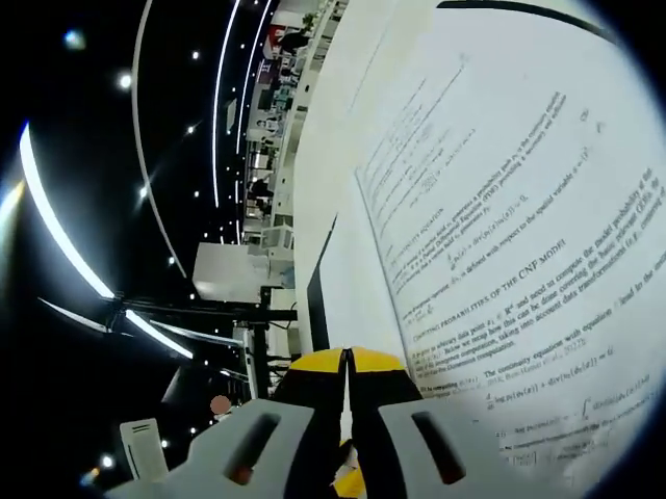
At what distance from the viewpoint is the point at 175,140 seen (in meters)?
2.70

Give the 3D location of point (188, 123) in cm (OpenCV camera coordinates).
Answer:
(-292.5, -251.0, 287.3)

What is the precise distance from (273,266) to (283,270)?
21.8 centimetres

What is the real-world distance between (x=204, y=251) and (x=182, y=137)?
2.46 meters

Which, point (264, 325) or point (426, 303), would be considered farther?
point (264, 325)

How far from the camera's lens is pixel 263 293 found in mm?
4287

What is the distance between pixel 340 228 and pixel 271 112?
5930 mm

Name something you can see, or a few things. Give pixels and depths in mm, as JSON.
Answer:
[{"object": "printed page", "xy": [500, 208], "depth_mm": 66}]

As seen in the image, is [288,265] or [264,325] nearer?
[264,325]

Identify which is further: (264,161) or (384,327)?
(264,161)

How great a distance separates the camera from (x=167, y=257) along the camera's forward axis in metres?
3.00

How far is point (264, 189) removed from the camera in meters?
4.33

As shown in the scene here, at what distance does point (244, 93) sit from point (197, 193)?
3.15m

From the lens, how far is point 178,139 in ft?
9.12

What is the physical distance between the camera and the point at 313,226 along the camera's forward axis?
42.0cm

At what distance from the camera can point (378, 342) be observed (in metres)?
0.15

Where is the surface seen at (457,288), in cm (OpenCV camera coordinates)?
(5.0, 1.5, 8.5)

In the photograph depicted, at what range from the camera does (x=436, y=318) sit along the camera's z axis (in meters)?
0.10
